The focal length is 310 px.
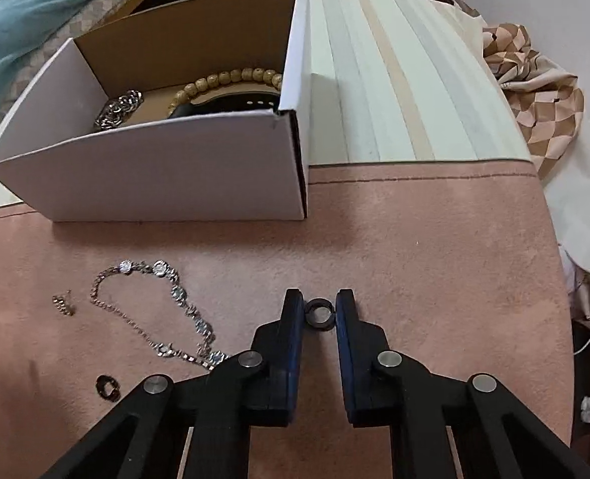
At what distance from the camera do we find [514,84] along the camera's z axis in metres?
0.461

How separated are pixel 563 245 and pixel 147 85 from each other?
589 millimetres

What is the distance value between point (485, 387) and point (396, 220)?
0.095 m

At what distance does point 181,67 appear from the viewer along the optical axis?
18.8 cm

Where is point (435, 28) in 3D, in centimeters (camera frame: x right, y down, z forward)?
(12.7, -19.5, 21.6)

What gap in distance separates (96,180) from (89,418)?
122 mm

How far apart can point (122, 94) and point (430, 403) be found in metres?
0.275

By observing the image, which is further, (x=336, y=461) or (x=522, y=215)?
(x=522, y=215)

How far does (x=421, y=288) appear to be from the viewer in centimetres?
13.0

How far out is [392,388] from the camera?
7.2 centimetres

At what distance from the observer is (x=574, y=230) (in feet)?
1.188

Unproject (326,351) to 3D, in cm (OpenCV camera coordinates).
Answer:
(1.3, 4.7, 12.4)

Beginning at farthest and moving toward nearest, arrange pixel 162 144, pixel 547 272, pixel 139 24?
pixel 139 24, pixel 547 272, pixel 162 144

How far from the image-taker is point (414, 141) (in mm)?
163

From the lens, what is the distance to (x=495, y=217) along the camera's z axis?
13.9 cm

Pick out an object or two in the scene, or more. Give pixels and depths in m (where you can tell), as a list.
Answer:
- checkered cloth [542,105]: 0.429 m
- pink cloth [421,256]: 0.136 m
- chunky silver chain [118,112]
- silver chain bracelet [154,310]
- black band [225,105]
- striped mat [396,90]: 0.181 m

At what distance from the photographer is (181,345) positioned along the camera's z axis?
130 millimetres

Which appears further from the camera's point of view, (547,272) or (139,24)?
(139,24)
